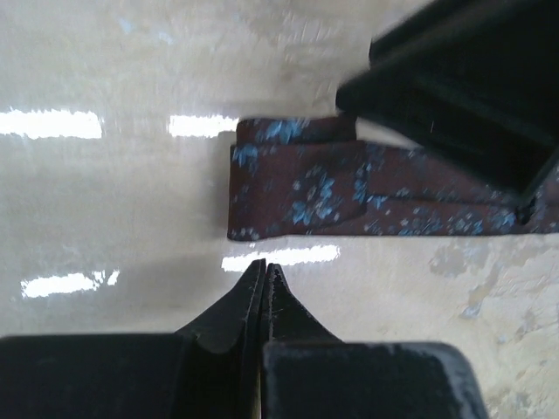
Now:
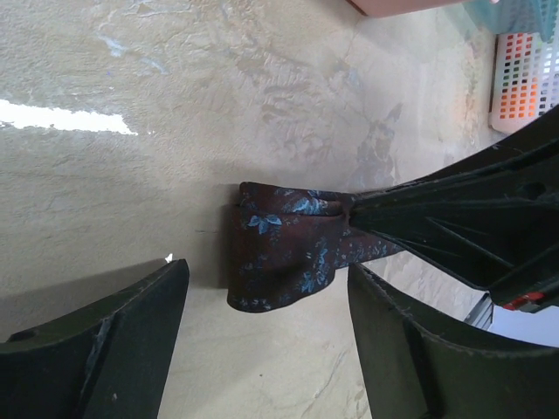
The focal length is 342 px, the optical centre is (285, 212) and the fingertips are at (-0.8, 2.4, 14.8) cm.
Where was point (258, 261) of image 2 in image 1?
[241, 193]
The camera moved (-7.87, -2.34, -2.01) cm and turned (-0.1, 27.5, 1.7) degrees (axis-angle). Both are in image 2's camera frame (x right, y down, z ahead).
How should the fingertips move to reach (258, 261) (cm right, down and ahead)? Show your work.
In image 1: (241, 193)
Lens distortion: small
Corrected for the turn = (241, 193) rotated by (0.1, -27.5, -1.7) degrees = (46, 193)
Disparity in x = 46 - 258 = -212 px
Pixels from centre = 46 - 285 = -239 px
Depth = (focal length * move right - pixels from centre * move ahead) / disparity = (342 * (-7.87) - (-239) * (-2.01)) / (-212) = (-2691.54 - 480.39) / (-212) = -3171.93 / (-212) = 15.0 cm
Right of the camera = (x - centre x) * depth / focal length = (258 - 285) * 15.0 / 342 = -1.2 cm
Down from the camera = (y - centre y) * depth / focal length = (261 - 212) * 15.0 / 342 = 2.1 cm
Offset = (right, down, depth) - fingertips = (-1.2, 2.1, 15.0) - (-0.8, 2.4, 14.8) = (-0.4, -0.3, 0.2) cm
Between the fingers? yes
